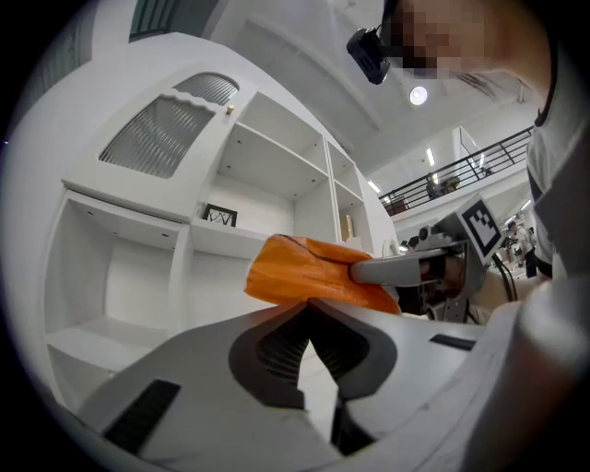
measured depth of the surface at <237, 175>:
50.4 centimeters
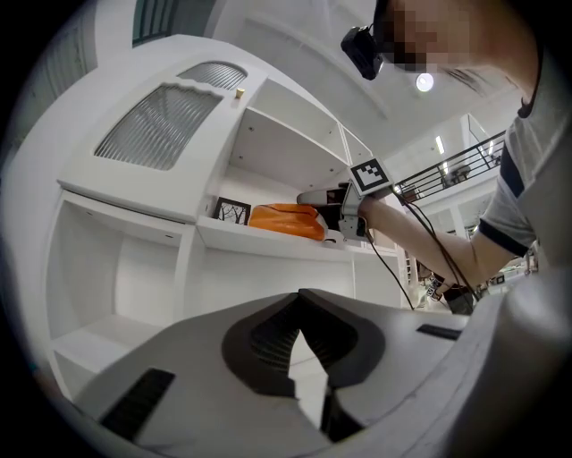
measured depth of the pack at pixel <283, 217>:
27.5 centimeters
